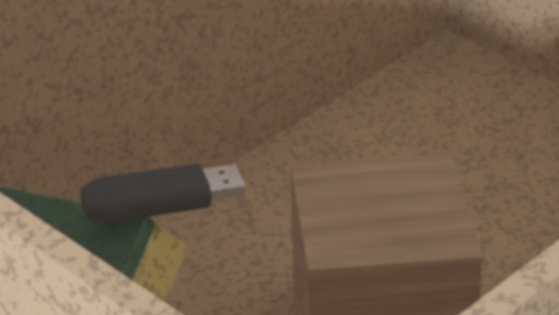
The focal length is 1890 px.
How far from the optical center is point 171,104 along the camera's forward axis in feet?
2.535

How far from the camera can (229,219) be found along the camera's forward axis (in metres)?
0.789

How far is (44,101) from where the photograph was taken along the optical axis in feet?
2.349

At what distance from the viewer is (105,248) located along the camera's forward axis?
24.07 inches

